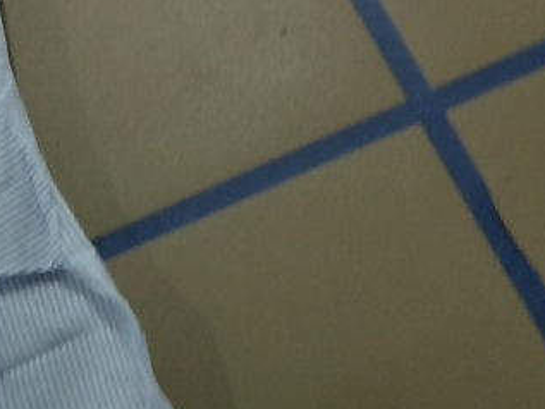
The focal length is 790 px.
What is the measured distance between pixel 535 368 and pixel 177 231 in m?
0.13

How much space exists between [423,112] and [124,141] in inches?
4.37

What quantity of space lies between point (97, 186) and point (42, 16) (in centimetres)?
7.7

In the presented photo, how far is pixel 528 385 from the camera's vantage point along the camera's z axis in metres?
0.27

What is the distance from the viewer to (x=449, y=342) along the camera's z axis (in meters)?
0.28

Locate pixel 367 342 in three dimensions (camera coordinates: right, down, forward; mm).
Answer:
(32, 48, 277)

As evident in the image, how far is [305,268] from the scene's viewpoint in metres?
0.28

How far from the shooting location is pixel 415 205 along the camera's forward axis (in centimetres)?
29.2

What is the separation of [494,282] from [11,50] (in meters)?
0.20

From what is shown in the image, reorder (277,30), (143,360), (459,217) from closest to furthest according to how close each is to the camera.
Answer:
1. (143,360)
2. (459,217)
3. (277,30)

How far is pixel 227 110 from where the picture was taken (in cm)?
30.4

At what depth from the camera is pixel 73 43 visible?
0.31m

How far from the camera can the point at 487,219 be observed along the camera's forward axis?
0.951 feet

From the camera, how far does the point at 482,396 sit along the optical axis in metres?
0.27

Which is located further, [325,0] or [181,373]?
[325,0]

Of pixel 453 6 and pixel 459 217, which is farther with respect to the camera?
pixel 453 6

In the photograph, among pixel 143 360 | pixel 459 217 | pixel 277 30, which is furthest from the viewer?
pixel 277 30

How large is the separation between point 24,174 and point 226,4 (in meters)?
0.10

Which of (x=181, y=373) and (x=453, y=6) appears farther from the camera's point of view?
(x=453, y=6)

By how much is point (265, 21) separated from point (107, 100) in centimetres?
6.8

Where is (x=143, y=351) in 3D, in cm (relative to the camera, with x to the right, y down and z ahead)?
(-4.4, 5.1, 26.9)

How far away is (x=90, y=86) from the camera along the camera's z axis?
30.7 cm

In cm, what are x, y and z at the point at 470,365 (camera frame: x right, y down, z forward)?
(6.6, 5.4, 27.5)
